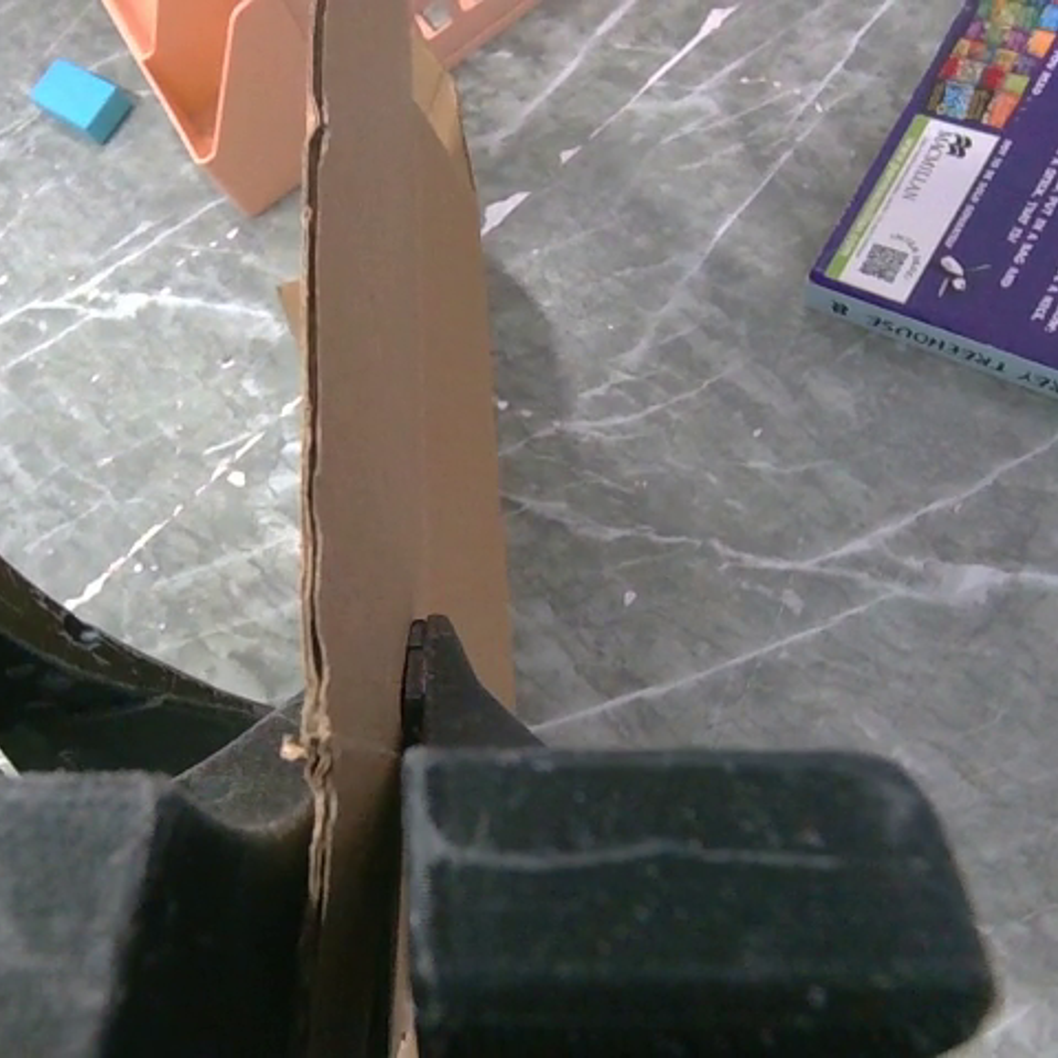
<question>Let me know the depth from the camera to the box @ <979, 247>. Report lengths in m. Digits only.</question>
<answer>0.285</answer>
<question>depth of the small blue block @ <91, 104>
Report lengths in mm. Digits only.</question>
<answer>462</answer>
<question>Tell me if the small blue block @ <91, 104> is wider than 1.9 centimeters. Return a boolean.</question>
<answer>true</answer>
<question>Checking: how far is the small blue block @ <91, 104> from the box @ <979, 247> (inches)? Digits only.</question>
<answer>16.9</answer>
